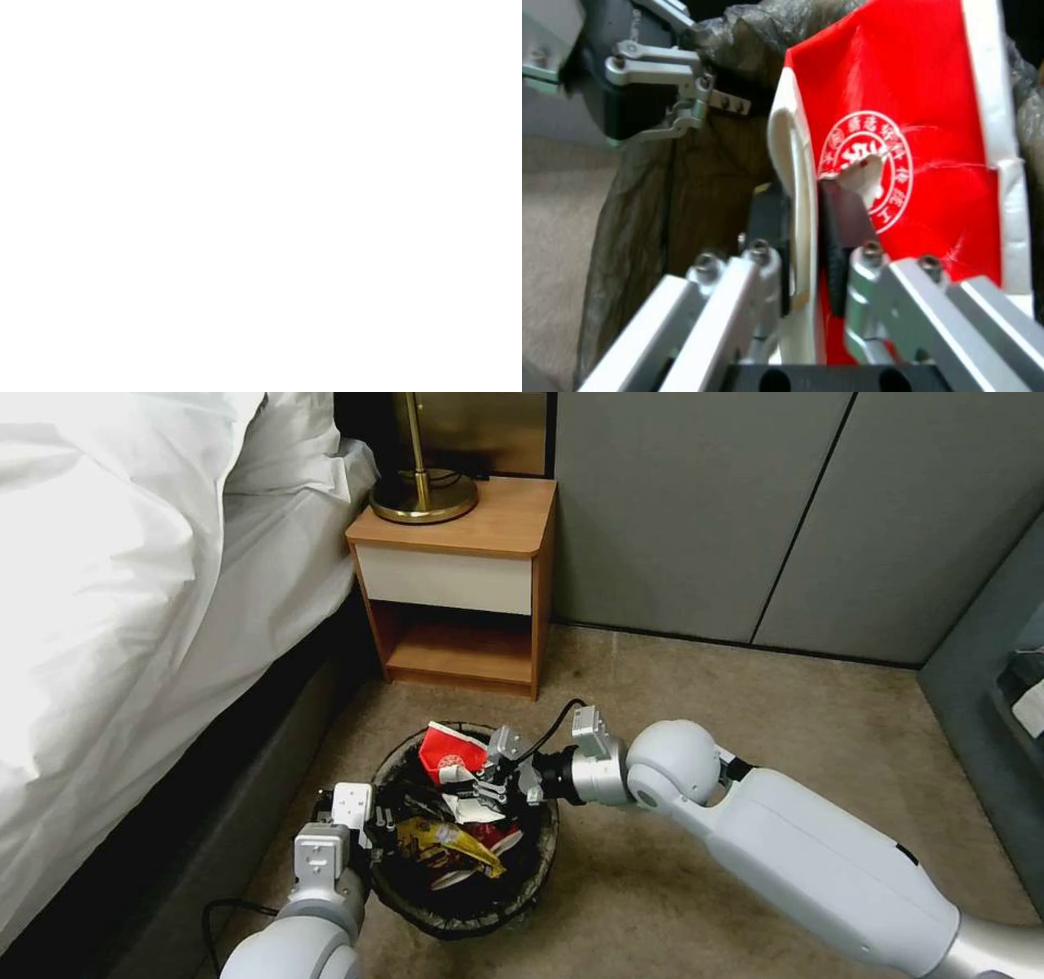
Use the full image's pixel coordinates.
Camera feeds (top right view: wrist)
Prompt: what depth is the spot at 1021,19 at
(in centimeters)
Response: 45.6 cm.

